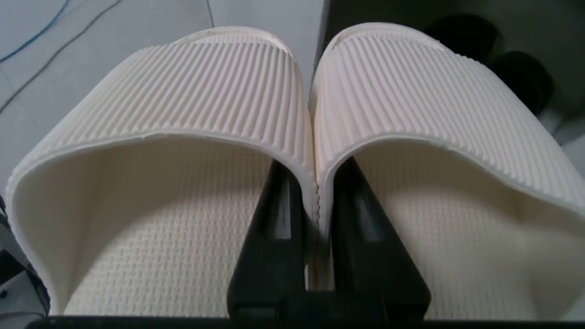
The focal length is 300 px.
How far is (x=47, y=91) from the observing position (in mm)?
891

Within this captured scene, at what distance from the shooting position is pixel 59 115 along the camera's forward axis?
2.794 feet

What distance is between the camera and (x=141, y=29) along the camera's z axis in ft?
3.221

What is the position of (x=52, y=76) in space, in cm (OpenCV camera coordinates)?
(-72.6, -26.3, 91.2)

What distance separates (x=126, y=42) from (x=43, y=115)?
32.6cm

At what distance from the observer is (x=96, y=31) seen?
3.211ft

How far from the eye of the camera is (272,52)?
168 mm

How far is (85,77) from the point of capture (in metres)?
0.905

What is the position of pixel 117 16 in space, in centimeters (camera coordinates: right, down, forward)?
(-58.2, -49.0, 100.5)

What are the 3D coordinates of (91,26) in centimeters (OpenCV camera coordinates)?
(-65.5, -44.8, 98.7)

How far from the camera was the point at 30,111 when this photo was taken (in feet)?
2.843

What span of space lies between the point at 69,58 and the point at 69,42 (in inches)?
2.60

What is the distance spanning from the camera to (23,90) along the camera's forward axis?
2.940 feet

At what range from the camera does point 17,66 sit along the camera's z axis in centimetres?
93.2
